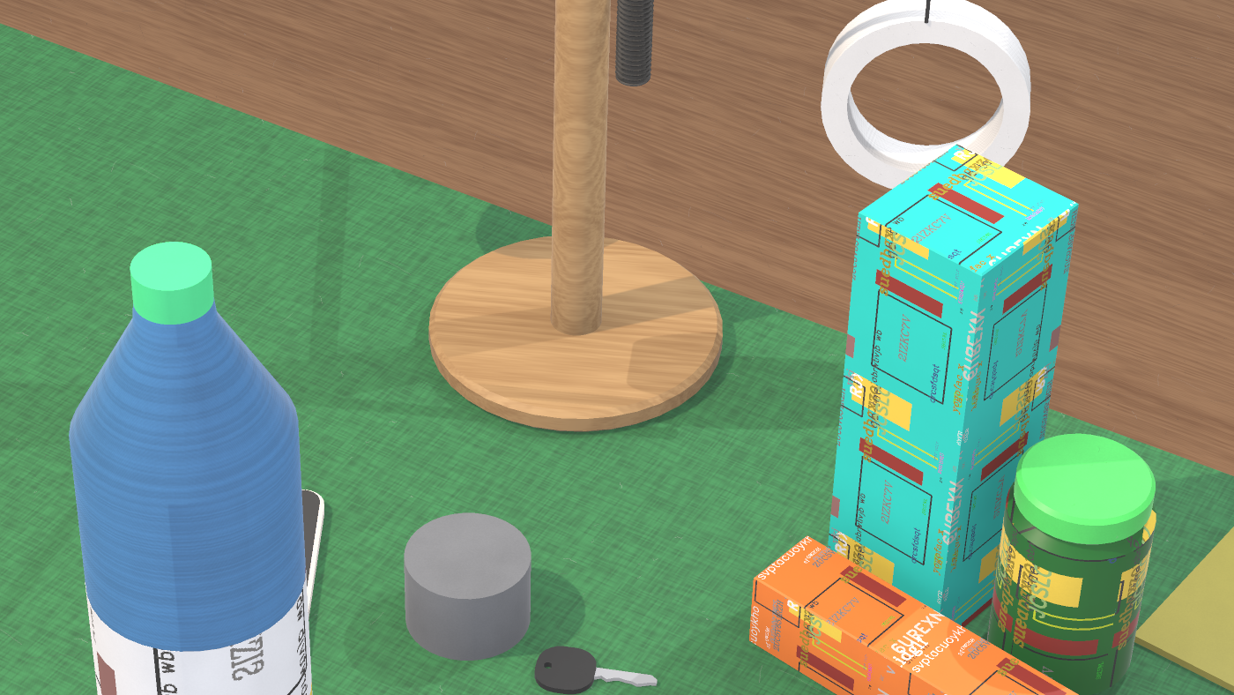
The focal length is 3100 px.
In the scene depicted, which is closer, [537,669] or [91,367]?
[537,669]

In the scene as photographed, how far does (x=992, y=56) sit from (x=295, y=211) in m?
0.42

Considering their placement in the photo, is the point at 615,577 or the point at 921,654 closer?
the point at 921,654

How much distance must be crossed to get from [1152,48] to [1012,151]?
1576 mm

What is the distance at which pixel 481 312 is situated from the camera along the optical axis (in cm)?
161.1

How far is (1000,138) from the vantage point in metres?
1.51

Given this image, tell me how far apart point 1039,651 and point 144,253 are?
0.47 m

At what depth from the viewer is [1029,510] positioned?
136.5 centimetres

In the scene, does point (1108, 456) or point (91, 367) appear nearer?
point (1108, 456)

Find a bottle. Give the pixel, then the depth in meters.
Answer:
(189, 501), 1.163 meters

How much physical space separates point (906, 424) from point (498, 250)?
1.131ft

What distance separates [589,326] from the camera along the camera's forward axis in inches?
62.86

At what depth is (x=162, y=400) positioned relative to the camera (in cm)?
115.5

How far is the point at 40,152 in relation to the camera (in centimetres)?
173.6

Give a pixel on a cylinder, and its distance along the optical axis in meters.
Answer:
(467, 586), 1.413 meters

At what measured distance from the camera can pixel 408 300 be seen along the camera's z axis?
5.380 ft

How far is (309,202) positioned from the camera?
170.6 cm

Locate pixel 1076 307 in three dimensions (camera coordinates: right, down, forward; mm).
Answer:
(403, -35, 2715)

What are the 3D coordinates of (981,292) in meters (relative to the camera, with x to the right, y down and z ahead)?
(0.154, -0.023, 1.310)
